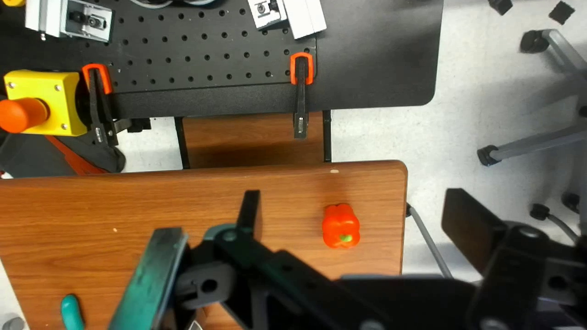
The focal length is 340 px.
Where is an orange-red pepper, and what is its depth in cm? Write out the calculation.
Position in the image: (340, 226)
Endpoints: (341, 203), (341, 248)
Apparent span = 248 - 203 = 45 px
True span ≈ 5.8 cm
Distance = focal length * true span / apparent span = 340 * 5.8 / 45 = 43.8 cm
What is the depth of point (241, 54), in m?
0.418
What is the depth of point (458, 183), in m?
1.386
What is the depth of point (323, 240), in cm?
47.7
